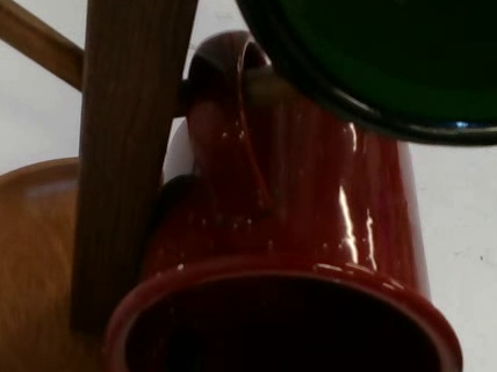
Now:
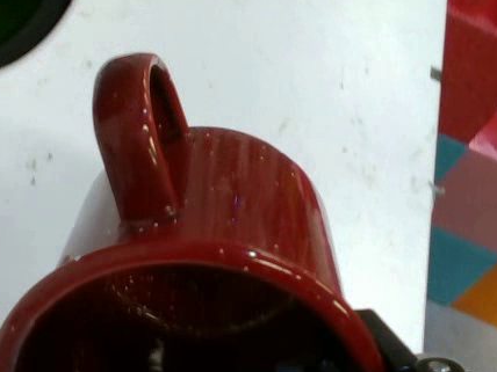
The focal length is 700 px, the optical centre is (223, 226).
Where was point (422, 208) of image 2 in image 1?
out of view
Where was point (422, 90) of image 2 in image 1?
out of view
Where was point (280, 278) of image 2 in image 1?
moved
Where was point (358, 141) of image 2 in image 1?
out of view
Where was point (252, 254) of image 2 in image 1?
moved
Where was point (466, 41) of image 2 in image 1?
out of view
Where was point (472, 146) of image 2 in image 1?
out of view
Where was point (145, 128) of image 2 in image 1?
moved
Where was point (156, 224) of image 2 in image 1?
moved
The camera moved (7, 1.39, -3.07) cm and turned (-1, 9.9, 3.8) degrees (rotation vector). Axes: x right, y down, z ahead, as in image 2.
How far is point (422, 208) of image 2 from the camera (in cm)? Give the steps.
Match in image 1: out of view, so can't triangulate
Estimated depth ≈ 45.0 cm
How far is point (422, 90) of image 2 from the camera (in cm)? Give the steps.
Match in image 1: out of view, so can't triangulate
Estimated depth ≈ 52.3 cm
